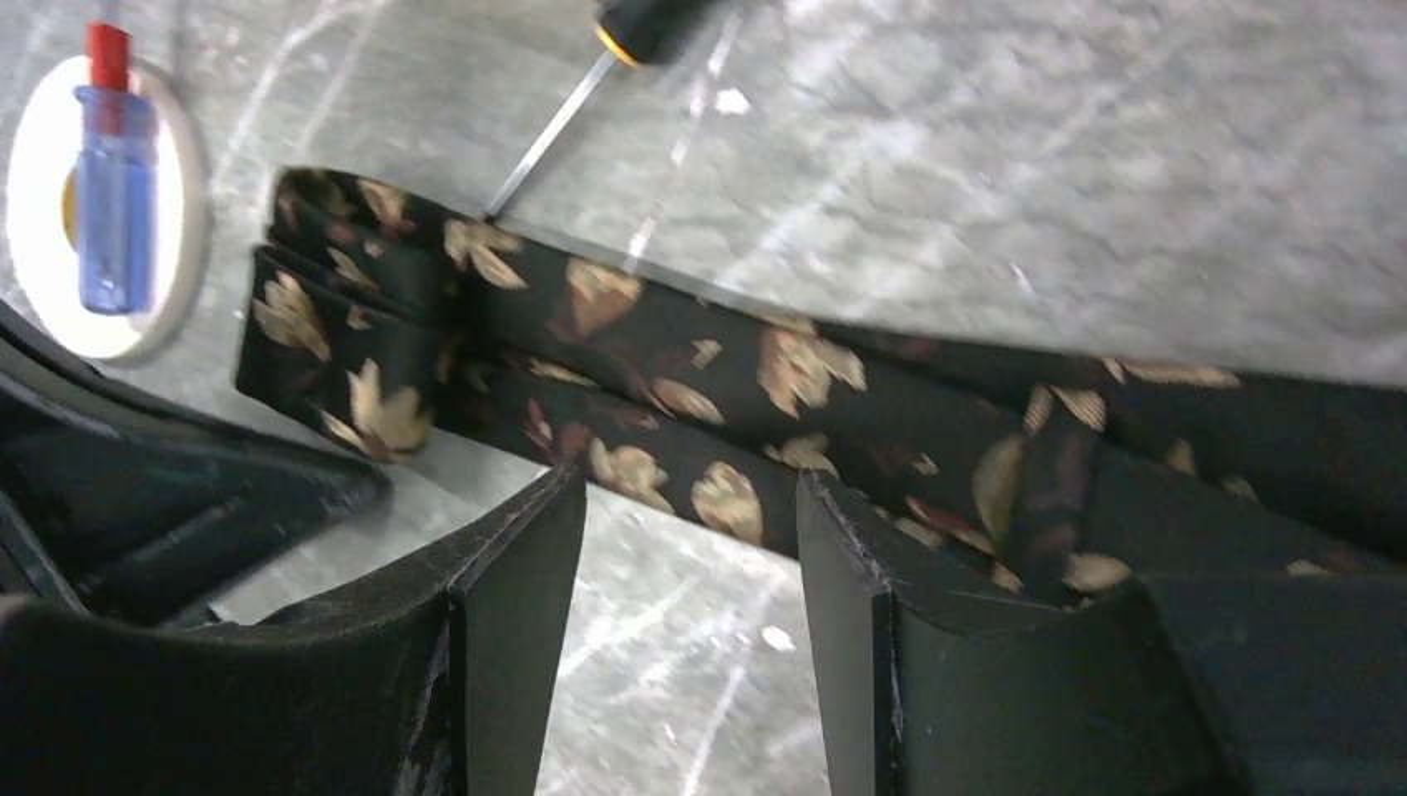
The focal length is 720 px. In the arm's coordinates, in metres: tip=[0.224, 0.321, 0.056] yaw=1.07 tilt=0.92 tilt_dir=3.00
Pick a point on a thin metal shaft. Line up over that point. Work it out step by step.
Thin metal shaft: pixel (608, 58)
Going straight down, the gripper lands at: (754, 465)
Offset right in the image ≈ -0.046 m
Offset up in the image ≈ 0.112 m
Image right, in the arm's axes = (cos(yaw), sin(yaw)) = (cos(1.07), sin(1.07)) = (0.480, 0.877)
Image up, in the arm's axes = (-sin(yaw), cos(yaw)) = (-0.877, 0.480)
Move = offset right × image right + offset up × image up = -0.046 × (0.480, 0.877) + 0.112 × (-0.877, 0.480) = (-0.120, 0.013) m
Target = tip + move = (0.224, 0.321) + (-0.120, 0.013) = (0.104, 0.334) m
Distance to move = √((-0.120)² + 0.013²) = 0.121 m
Already lined up (within 0.02 m)? 0.121 ≥ 0.02, so no
